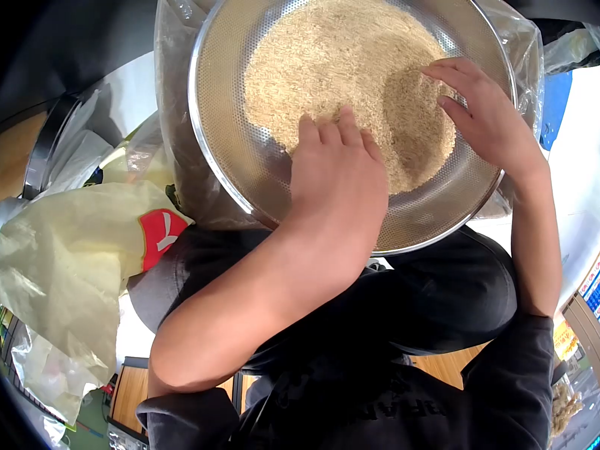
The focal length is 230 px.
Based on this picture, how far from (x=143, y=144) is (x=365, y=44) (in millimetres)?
393

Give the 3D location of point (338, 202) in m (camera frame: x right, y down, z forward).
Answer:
(0.024, -0.014, 0.142)

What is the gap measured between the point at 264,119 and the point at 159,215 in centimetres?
16.3

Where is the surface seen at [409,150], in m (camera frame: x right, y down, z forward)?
(0.143, -0.100, 0.267)

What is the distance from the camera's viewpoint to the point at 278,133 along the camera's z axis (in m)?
0.269

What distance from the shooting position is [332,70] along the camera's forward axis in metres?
0.224

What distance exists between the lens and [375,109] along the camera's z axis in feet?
0.818

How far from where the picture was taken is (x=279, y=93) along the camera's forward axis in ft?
0.788

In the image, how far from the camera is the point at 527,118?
186mm

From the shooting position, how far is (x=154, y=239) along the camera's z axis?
0.176m

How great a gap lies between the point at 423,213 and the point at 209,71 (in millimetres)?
280

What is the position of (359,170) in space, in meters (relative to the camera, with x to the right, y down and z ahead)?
(0.044, -0.041, 0.165)

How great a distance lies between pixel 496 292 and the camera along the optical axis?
0.173 metres

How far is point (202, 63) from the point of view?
0.159 metres

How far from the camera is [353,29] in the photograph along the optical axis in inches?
7.83

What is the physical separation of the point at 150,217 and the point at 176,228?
1.39 inches
